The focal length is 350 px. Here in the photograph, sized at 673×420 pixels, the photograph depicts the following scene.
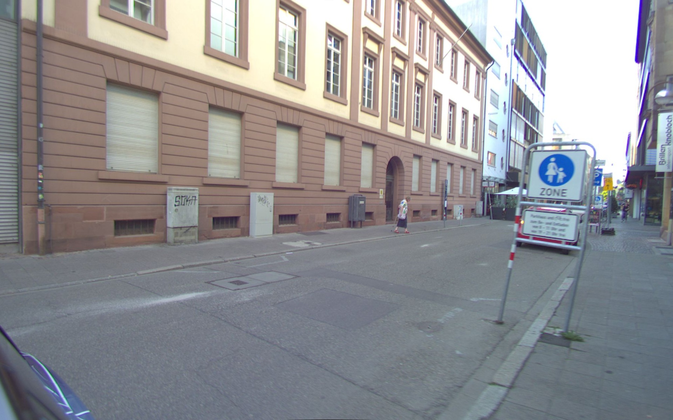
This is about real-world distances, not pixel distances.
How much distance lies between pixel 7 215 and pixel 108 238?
1910mm

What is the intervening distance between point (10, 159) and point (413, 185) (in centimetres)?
1857

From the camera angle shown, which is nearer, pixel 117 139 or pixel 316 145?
pixel 117 139

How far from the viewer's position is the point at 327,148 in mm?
15122

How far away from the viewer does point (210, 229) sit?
10620mm

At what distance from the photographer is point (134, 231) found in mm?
9122

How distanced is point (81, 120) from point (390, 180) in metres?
15.4

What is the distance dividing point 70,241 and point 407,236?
38.7ft

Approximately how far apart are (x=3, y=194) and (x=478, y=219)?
1058 inches

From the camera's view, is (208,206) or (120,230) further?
(208,206)

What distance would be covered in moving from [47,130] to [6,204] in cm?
170

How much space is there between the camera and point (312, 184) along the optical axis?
46.2 ft

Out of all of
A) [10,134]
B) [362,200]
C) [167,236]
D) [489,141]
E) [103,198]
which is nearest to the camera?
[10,134]

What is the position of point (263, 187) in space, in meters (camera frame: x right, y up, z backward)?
(-2.37, 0.74, -12.16)

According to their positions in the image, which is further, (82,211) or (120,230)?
(120,230)

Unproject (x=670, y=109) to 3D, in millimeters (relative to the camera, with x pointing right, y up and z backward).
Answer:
(12775, 3637, -13168)

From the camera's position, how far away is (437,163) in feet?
79.0

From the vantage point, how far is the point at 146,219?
9.21 meters

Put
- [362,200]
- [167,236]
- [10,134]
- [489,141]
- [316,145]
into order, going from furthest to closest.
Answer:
1. [489,141]
2. [362,200]
3. [316,145]
4. [167,236]
5. [10,134]

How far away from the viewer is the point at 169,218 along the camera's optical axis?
31.3 ft

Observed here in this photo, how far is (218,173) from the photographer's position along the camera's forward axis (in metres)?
11.0

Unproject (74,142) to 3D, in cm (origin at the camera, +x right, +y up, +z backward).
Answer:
(-583, 146, -793)

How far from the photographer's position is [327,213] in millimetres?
14869
